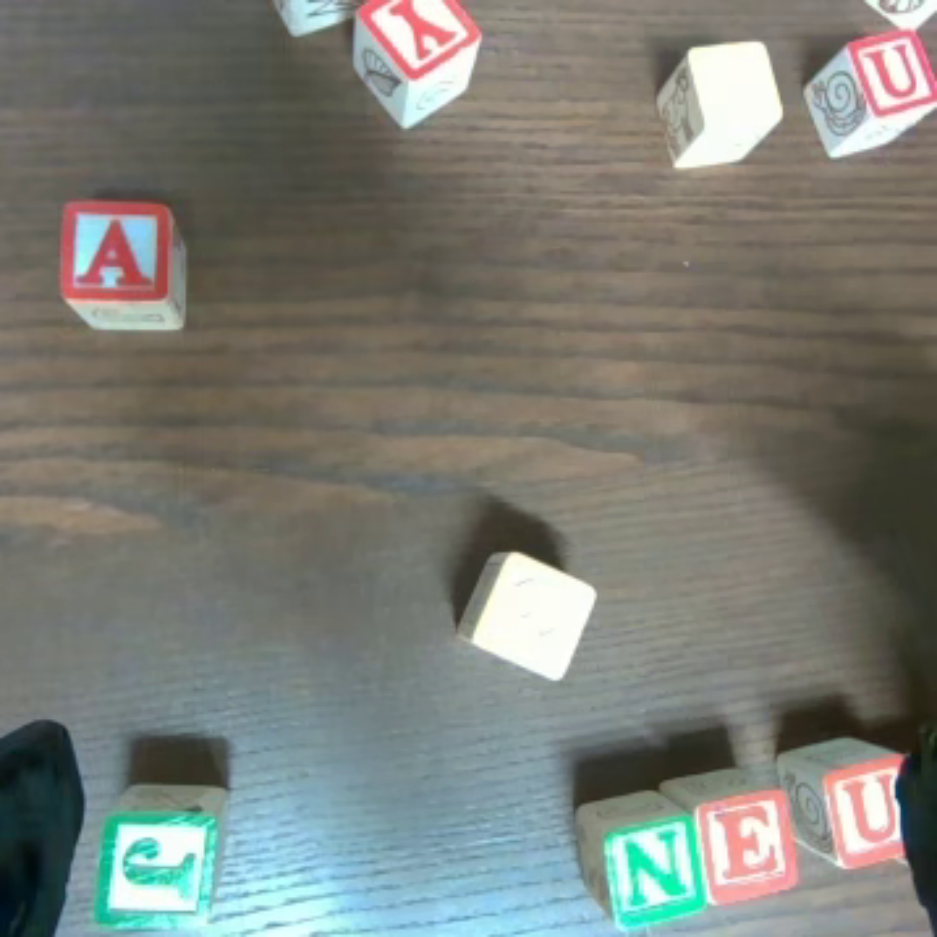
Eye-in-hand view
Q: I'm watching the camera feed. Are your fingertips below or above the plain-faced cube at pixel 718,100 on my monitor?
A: Below.
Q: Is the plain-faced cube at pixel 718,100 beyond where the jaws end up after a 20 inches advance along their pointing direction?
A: No.
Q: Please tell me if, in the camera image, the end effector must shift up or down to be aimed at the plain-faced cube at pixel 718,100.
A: Up.
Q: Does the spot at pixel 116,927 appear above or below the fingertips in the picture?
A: Below.
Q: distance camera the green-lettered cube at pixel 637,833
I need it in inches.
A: Approximately 10.0 inches.
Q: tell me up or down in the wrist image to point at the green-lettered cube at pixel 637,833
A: Down.
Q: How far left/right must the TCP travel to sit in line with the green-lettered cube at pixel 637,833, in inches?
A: Right: 1.9 inches.
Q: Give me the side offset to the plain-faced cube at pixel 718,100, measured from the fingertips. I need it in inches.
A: Right: 3.2 inches.
